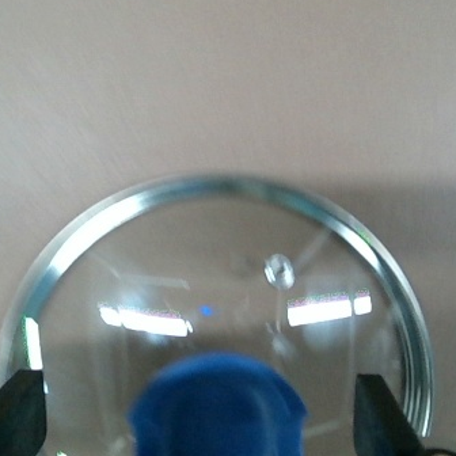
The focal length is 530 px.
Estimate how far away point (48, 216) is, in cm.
20.9
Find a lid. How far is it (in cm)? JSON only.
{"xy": [179, 270], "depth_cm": 21.1}
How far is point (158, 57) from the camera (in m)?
0.209
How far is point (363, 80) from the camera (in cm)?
21.3
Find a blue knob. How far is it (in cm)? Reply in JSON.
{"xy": [216, 422], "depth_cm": 16.1}
